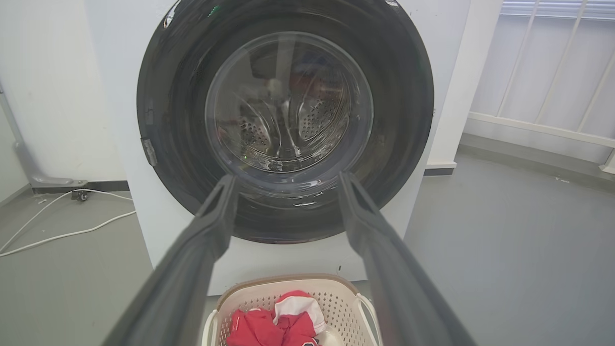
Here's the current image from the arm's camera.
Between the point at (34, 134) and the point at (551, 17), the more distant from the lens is the point at (551, 17).
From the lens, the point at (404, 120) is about 43.8 cm away.
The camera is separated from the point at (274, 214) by 50.1 cm.
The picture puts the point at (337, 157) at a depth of 54.1 cm.
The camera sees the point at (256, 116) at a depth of 47.4 cm.
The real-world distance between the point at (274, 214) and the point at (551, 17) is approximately 193.2 cm.
